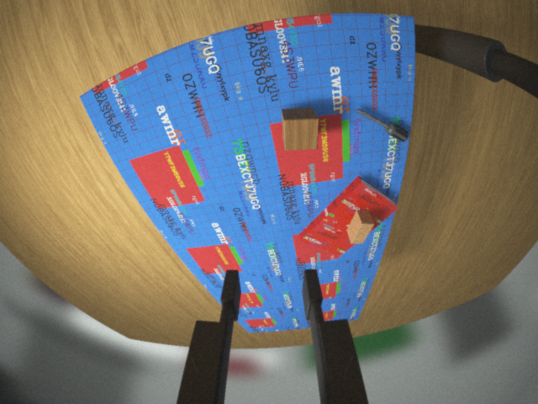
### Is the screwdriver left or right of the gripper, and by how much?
204 mm right

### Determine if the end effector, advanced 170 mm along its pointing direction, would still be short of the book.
yes

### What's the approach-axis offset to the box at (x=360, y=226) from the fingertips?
274 mm

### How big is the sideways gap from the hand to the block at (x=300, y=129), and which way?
43 mm right

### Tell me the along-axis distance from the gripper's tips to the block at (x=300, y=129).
228 mm

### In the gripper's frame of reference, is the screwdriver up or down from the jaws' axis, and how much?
70 mm up

